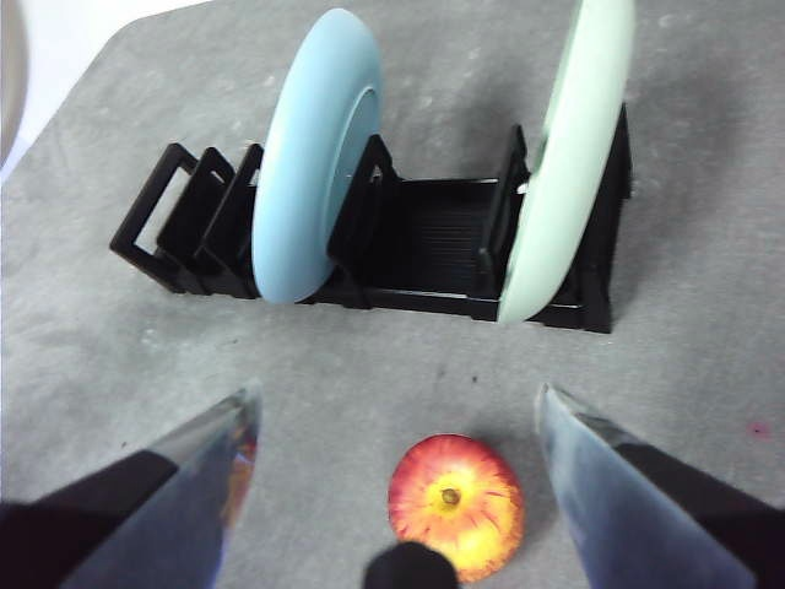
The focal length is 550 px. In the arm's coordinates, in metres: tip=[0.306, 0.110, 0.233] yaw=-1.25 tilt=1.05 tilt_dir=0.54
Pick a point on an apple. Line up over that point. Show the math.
Apple: pixel (456, 496)
Going straight down, the gripper lands at: (541, 569)
Gap right in the image ≈ -0.029 m
Gap up in the image ≈ 0.023 m
Image right, in the arm's axes = (cos(yaw), sin(yaw)) = (cos(-1.25), sin(-1.25)) = (0.315, -0.949)
Image up, in the arm's axes = (-sin(yaw), cos(yaw)) = (0.949, 0.315)
Move = gap right × image right + gap up × image up = -0.029 × (0.315, -0.949) + 0.023 × (0.949, 0.315) = (0.013, 0.035) m
New position = tip + move = (0.306, 0.110) + (0.013, 0.035) = (0.319, 0.145) m
Length of the move = √(0.013² + 0.035²) = 0.037 m
Already lined up (within 0.02 m)? 0.037 ≥ 0.02, so no
